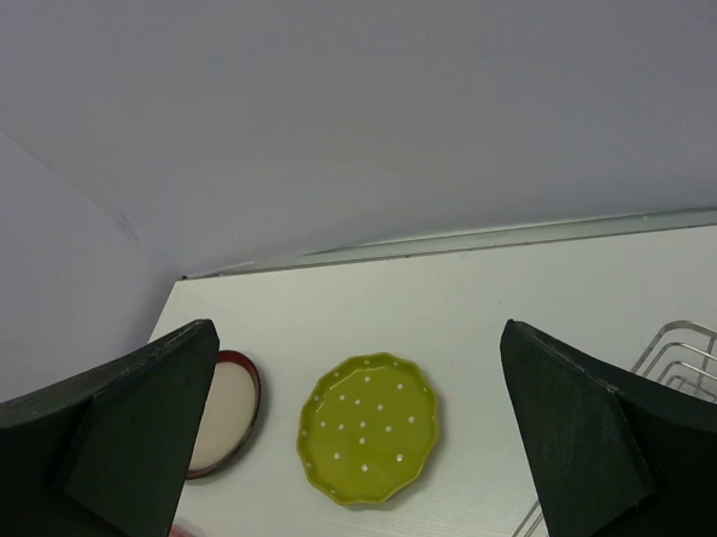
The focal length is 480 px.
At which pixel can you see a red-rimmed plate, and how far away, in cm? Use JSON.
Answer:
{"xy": [225, 413], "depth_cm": 72.4}

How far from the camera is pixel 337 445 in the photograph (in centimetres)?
61.7

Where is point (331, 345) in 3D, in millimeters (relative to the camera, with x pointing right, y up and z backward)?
(-41, -117, -726)

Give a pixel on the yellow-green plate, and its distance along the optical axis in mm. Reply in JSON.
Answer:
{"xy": [368, 443], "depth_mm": 602}

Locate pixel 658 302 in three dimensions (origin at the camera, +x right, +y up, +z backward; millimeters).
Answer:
(356, -40, -562)

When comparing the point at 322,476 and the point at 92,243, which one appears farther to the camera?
the point at 92,243

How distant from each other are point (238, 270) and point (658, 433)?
0.913 meters

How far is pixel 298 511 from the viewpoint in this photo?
23.47 inches

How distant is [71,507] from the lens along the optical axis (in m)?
0.077

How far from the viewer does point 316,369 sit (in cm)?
71.1

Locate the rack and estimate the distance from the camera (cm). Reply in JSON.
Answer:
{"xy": [697, 350], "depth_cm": 49.0}

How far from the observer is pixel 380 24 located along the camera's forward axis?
494 millimetres

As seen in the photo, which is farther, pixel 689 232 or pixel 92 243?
pixel 92 243

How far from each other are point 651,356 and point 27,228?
91.4cm

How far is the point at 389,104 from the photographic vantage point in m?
0.576

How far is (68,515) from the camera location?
7.6 cm

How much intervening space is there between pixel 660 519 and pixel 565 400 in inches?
1.31

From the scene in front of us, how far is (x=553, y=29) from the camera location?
46.7 centimetres

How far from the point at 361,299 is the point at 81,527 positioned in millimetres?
677

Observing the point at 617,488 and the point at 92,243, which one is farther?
the point at 92,243
